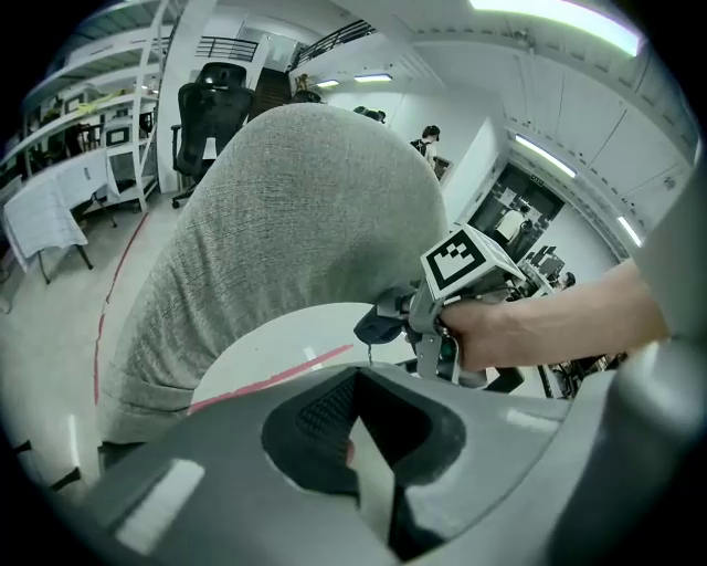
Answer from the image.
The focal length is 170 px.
Would you say pixel (x=444, y=230) sits under 54 centimeters away from the camera?
yep
What depth does the camera see pixel (x=503, y=374) at?
Roughly 21.5 centimeters.
quick q: pixel (x=407, y=163) under 9 centimeters from the cam?
nope
How long would a straight line from pixel (x=407, y=163) to pixel (x=497, y=201) be?
About 534.4 centimeters, straight-line.
Determine the distance from pixel (x=218, y=290) to pixel (x=444, y=230).
It comes to 30.5 centimeters.
Pixel (x=411, y=314) is how far from the camera?
Estimated at 17.8 centimeters.
